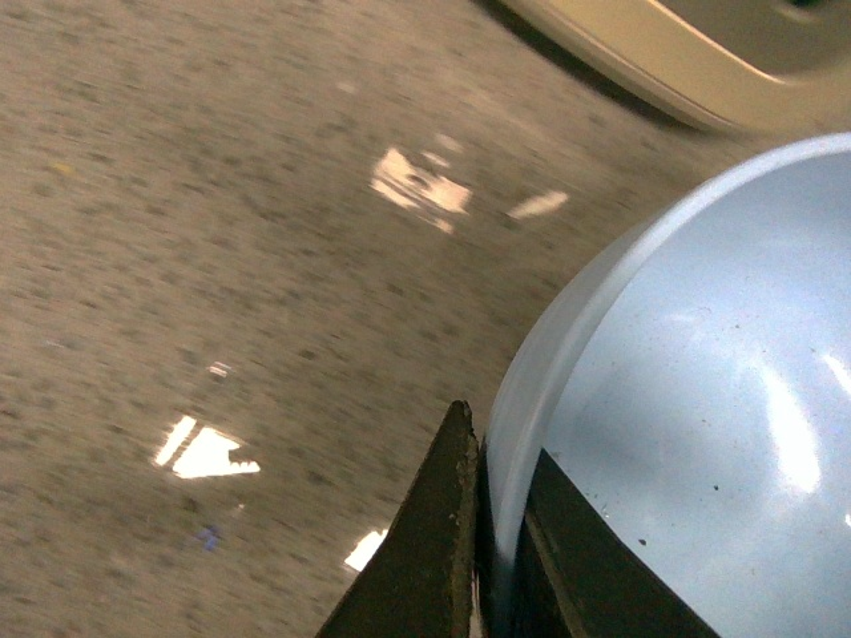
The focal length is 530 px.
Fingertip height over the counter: 4 cm
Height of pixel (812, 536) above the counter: 3 cm
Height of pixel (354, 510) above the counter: 0 cm
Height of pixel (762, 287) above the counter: 4 cm
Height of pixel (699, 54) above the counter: 4 cm
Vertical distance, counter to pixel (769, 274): 4 cm
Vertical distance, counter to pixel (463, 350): 0 cm
